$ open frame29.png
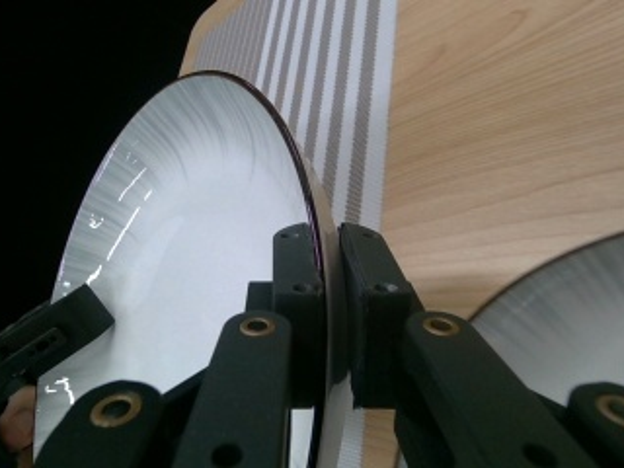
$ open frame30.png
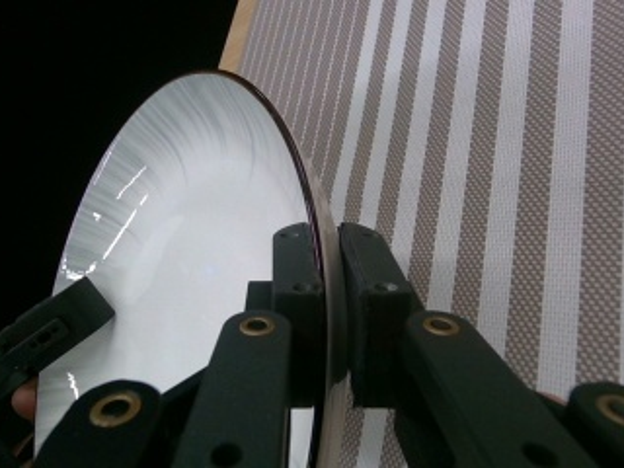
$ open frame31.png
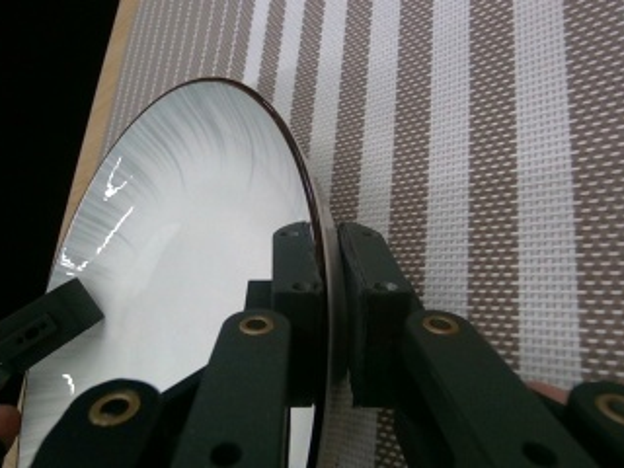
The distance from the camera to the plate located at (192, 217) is 17.6 cm.
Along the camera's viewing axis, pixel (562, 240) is 9.5 cm out.
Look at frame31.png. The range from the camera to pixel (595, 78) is 9.9 cm.
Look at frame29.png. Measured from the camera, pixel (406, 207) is 22.7 cm away.
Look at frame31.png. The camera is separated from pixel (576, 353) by 8.8 cm.
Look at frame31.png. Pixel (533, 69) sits 10.8 cm from the camera.
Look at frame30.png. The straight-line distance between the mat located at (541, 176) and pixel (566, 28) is 6.7 cm.
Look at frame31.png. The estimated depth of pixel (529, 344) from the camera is 9.4 cm.
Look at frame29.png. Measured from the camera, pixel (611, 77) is 17.7 cm away.
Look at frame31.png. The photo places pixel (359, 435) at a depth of 10.6 cm.
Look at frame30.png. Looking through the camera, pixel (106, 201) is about 19.8 cm away.
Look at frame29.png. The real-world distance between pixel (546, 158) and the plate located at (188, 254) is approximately 15.8 cm.
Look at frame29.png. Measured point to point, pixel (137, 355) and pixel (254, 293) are 12.6 cm apart.
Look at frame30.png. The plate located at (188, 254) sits 17.8 cm from the camera.
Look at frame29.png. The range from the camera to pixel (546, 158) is 18.4 cm.
